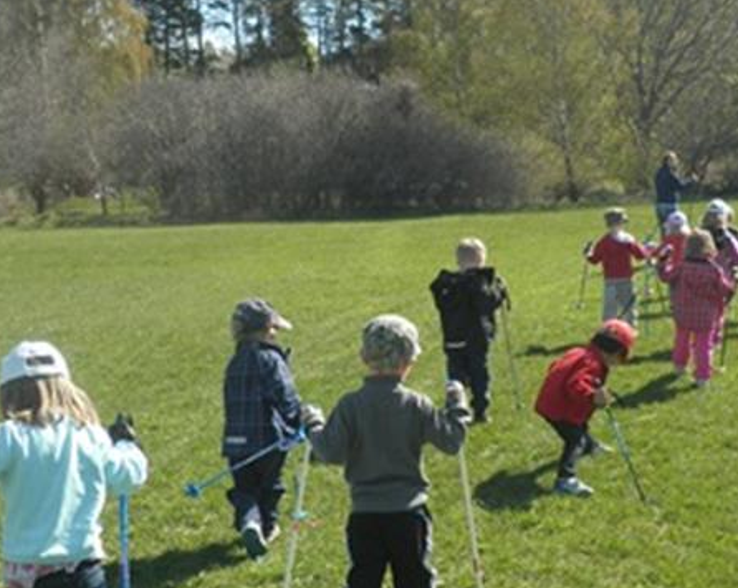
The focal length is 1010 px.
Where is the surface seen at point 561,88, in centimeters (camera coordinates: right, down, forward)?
(935, -994, 4851)

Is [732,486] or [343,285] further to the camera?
[343,285]

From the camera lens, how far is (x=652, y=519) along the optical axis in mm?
7325

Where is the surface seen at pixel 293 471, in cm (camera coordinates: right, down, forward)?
(-69, 163, 930)

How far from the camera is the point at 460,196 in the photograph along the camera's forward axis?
160 feet

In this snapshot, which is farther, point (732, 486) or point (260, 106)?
point (260, 106)

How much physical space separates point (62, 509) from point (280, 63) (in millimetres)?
57806

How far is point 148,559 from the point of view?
7.38m

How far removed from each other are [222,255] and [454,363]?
22.6 meters

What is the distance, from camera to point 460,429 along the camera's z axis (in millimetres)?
5348

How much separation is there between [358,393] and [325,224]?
37736 mm

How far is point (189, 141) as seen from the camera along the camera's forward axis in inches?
1952

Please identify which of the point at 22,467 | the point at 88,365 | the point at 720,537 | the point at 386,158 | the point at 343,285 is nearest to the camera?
the point at 22,467

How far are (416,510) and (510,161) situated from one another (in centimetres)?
4433

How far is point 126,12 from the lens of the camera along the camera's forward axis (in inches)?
2281

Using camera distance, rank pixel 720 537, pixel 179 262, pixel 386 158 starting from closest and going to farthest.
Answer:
1. pixel 720 537
2. pixel 179 262
3. pixel 386 158

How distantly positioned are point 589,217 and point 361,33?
119ft

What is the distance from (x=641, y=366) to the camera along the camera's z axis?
12271 millimetres

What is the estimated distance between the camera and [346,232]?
38.1 meters

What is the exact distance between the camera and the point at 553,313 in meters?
16.7

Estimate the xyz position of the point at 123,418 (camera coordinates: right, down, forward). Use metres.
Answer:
(-1.22, 0.62, 5.13)

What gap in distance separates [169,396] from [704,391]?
21.8 feet

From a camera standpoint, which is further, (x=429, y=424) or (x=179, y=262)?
(x=179, y=262)
